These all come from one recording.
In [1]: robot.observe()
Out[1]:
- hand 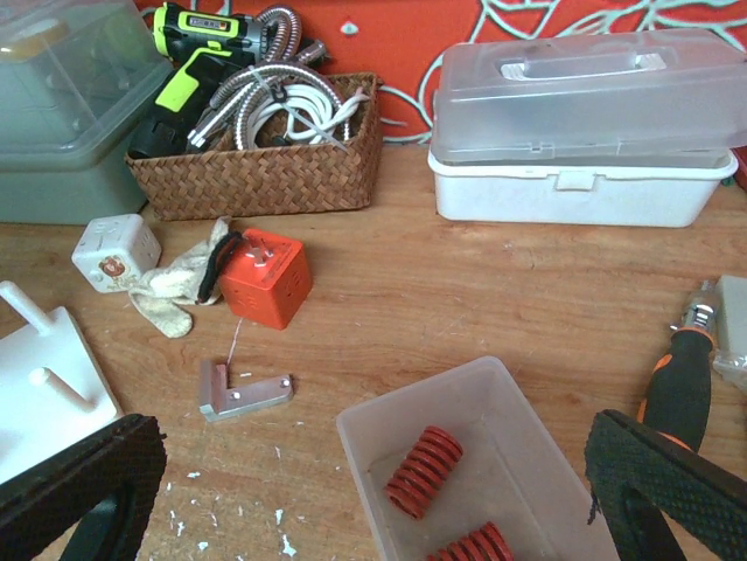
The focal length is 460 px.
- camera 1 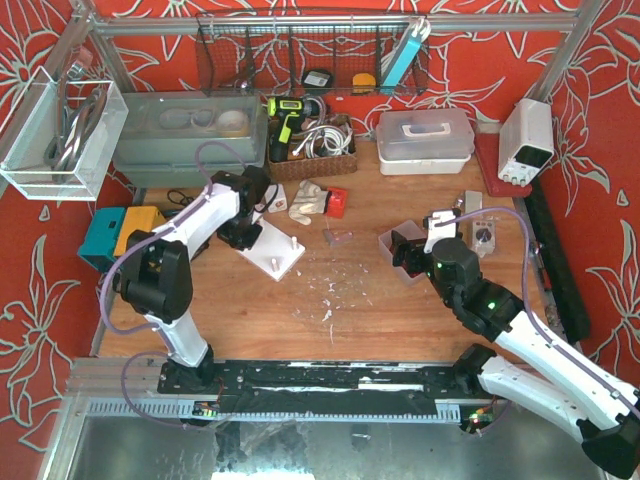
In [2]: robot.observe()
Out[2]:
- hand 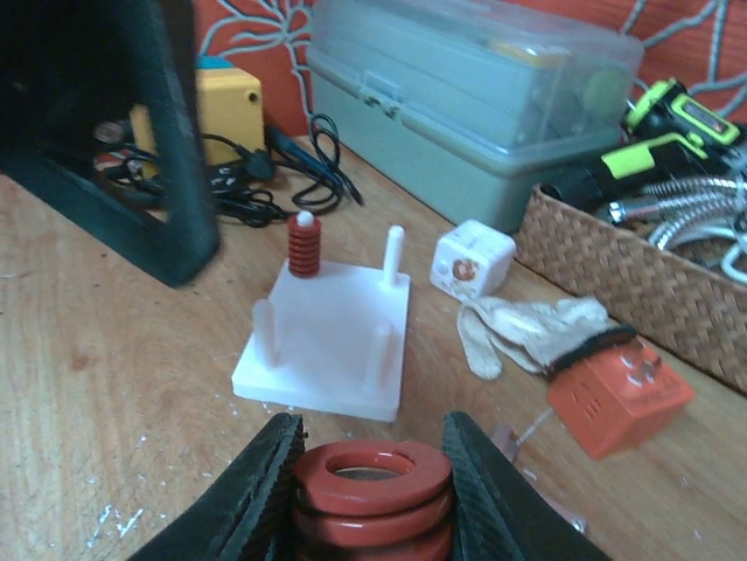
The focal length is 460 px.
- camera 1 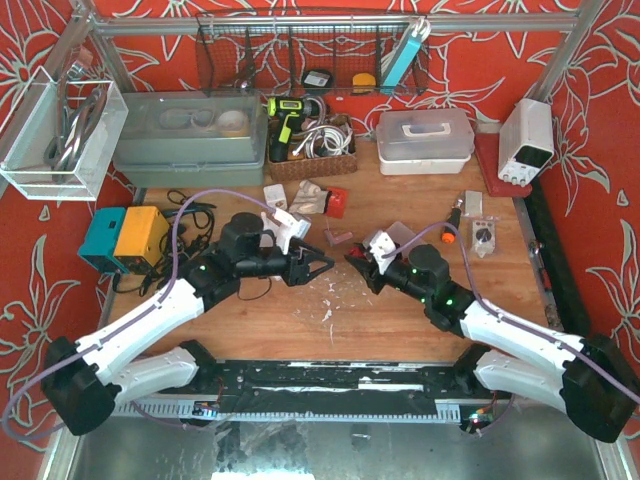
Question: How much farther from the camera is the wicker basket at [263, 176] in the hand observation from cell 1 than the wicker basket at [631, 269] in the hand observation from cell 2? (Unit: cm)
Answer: 6.9 cm

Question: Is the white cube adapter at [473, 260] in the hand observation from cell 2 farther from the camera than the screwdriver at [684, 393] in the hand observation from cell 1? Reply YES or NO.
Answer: YES

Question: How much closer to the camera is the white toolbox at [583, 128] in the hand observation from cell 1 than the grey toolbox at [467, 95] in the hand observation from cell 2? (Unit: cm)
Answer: 8.7 cm

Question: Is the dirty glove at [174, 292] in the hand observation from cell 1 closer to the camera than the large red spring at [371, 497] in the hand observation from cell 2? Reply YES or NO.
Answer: NO

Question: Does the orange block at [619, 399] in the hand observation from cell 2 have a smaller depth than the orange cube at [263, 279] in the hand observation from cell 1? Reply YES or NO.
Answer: YES

